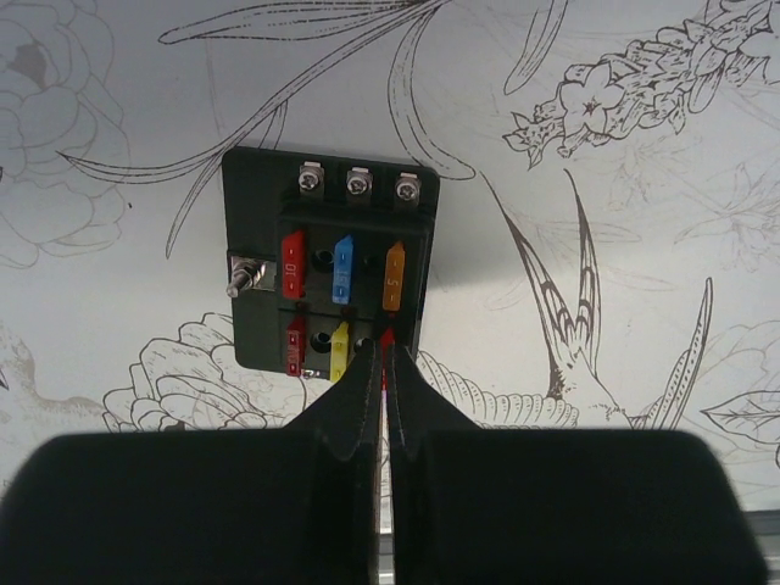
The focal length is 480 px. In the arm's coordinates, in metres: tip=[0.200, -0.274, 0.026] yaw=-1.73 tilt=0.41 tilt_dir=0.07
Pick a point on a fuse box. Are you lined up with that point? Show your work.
Fuse box: pixel (332, 232)
Spot straight below the gripper: (381, 305)
Error right in the picture ~ -0.011 m
Error up in the picture ~ 0.037 m
Picture right, in the arm's axes = (cos(yaw), sin(yaw)) = (cos(-1.73), sin(-1.73)) = (-0.159, -0.987)
Picture up, in the arm's axes = (-sin(yaw), cos(yaw)) = (0.987, -0.159)
Move = error right * picture right + error up * picture up = -0.011 * (-0.159, -0.987) + 0.037 * (0.987, -0.159) = (0.038, 0.005) m
Goal = tip + move = (0.200, -0.274) + (0.038, 0.005) = (0.238, -0.269) m
Distance to move = sqrt(0.038**2 + 0.005**2) = 0.038 m
Lined up (within 0.02 m)? 0.038 >= 0.02, so no
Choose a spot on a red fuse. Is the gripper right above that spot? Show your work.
Red fuse: pixel (294, 246)
Spot straight below the gripper: (381, 305)
Error right in the picture ~ -0.022 m
Error up in the picture ~ 0.033 m
Picture right, in the arm's axes = (cos(yaw), sin(yaw)) = (cos(-1.73), sin(-1.73)) = (-0.159, -0.987)
Picture up, in the arm's axes = (-sin(yaw), cos(yaw)) = (0.987, -0.159)
Move = error right * picture right + error up * picture up = -0.022 * (-0.159, -0.987) + 0.033 * (0.987, -0.159) = (0.036, 0.016) m
Goal = tip + move = (0.200, -0.274) + (0.036, 0.016) = (0.236, -0.258) m
Distance to move = sqrt(0.036**2 + 0.016**2) = 0.039 m
Lined up (within 0.02 m)? 0.039 >= 0.02, so no
